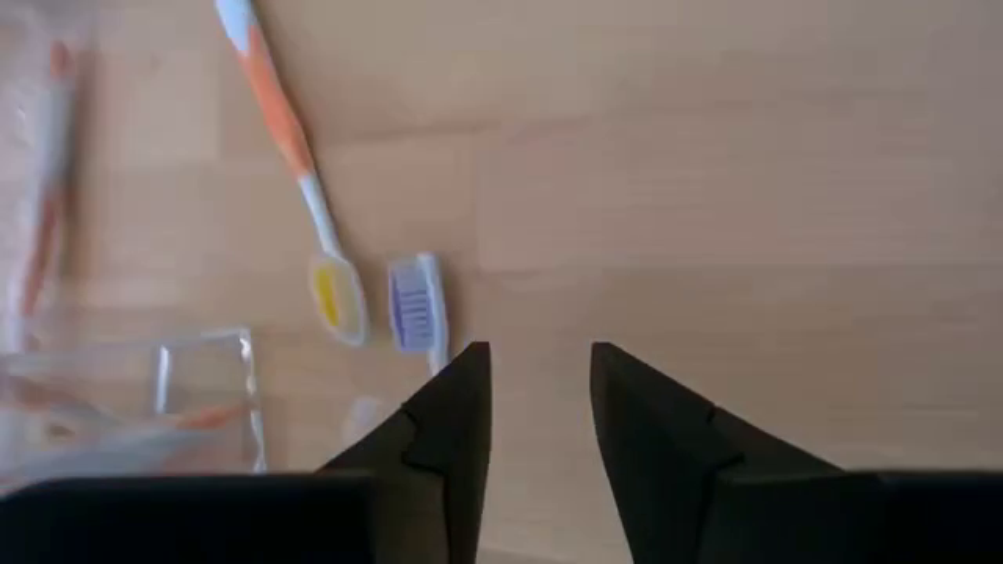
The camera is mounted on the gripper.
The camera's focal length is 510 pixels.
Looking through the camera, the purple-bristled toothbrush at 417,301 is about 0.174 m away.
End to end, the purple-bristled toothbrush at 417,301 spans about 0.033 m.
